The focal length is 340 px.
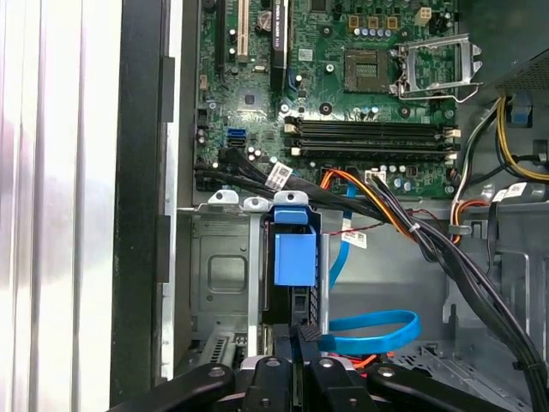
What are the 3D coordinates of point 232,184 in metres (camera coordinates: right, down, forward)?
(-0.031, -0.020, 0.265)

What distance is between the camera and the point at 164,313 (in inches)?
6.31

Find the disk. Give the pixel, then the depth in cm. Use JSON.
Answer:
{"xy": [293, 258], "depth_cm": 17.3}

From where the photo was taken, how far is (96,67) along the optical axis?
333 mm

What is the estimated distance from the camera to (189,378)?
0.104 metres

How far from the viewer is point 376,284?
33.2 cm

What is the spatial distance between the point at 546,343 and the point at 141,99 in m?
0.274

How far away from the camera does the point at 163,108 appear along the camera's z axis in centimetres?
16.1

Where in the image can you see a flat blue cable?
[377, 343]

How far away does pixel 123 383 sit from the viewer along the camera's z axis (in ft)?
0.499

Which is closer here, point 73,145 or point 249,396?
point 249,396

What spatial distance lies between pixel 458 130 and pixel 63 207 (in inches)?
14.83

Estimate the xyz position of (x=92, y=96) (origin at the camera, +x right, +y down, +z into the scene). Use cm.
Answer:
(-17.7, -11.1, 33.2)

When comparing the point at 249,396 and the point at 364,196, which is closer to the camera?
the point at 249,396

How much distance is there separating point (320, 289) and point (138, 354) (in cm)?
9.4

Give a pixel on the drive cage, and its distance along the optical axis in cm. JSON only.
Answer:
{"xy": [225, 273], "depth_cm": 32.4}

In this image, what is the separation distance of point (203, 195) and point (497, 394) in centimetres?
28.3

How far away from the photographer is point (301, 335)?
0.497ft

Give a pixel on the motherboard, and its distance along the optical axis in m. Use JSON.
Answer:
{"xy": [343, 95], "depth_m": 0.319}

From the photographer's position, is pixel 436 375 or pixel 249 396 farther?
pixel 436 375

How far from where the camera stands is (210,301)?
1.058ft
